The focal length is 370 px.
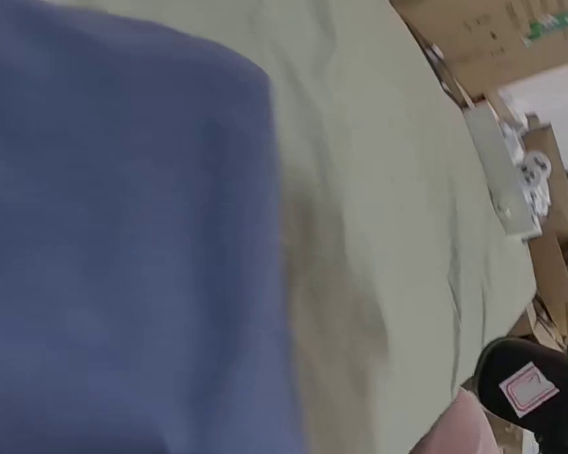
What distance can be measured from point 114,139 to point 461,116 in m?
0.73

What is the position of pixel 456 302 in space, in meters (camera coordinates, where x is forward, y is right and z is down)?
(0.312, 0.156, 0.060)

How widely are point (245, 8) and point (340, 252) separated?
0.535 ft

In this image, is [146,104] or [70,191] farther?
[146,104]

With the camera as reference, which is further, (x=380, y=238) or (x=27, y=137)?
(x=380, y=238)

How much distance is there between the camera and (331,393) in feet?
0.51

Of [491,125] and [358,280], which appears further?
[491,125]

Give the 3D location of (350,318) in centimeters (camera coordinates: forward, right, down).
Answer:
(18.0, 3.3, 4.4)

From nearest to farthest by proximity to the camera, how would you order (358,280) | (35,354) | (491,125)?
(35,354), (358,280), (491,125)

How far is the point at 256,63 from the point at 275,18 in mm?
69

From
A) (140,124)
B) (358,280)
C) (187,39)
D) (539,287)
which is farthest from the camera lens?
(539,287)

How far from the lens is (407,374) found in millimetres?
212

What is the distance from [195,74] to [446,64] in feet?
2.89

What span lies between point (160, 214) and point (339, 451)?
0.13 meters

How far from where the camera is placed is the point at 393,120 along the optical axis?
13.04 inches

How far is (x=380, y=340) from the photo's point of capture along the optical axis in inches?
7.73

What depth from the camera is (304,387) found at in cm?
14.2

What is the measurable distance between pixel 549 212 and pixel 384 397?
156.5cm

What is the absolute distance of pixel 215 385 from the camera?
0.11m

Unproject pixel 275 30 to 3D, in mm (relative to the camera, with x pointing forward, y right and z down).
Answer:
(231, -3, -131)

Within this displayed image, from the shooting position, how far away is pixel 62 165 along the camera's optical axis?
0.10 m

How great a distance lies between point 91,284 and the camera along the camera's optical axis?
0.10 meters

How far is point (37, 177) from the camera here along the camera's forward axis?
3.71 inches
